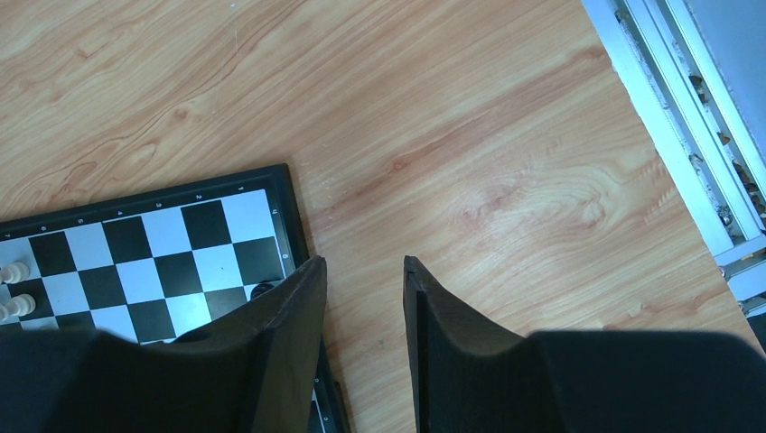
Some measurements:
How much further along its pointing direction must the tool tip go to reach the level of the board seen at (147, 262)?
(a) 46 mm
(b) 73 mm
(b)
With respect to the gripper, is the board located on the left or on the right?
(a) left
(b) right
(a)
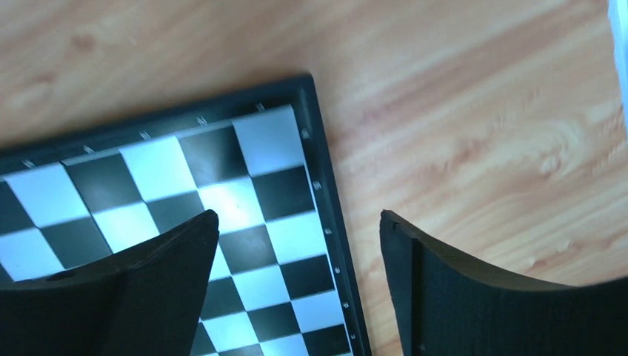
How much further along its pointing direction must the tool tip go to reach the level of the board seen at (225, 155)?
(a) 19 mm
(b) 89 mm
(c) 42 mm
(c)
With respect to the gripper, is the board located on the left or on the right?
(a) right
(b) left
(b)
